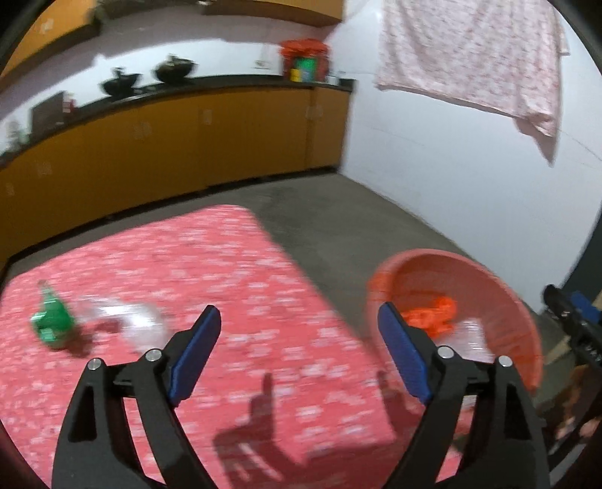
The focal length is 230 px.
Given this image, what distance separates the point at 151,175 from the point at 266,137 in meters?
0.798

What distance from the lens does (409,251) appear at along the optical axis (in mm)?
308

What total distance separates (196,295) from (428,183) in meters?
1.463

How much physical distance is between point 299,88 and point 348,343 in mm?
1641

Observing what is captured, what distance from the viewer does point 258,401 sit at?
0.143 metres

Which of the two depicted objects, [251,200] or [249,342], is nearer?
[249,342]

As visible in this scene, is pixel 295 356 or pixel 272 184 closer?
pixel 295 356

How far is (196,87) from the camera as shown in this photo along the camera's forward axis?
1.026 metres

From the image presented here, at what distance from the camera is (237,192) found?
1.547 meters

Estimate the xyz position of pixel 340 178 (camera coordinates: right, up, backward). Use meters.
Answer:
(0.327, 0.548, -1.874)

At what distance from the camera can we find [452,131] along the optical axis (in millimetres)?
1003

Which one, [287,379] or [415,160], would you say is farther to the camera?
[415,160]

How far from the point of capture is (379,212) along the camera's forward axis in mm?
1458

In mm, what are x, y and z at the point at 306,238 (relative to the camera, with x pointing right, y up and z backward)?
(28, 29, -1170)

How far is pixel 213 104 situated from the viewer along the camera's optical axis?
45.07 inches

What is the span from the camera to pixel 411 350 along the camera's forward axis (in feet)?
0.237

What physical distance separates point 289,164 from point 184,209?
0.830 m
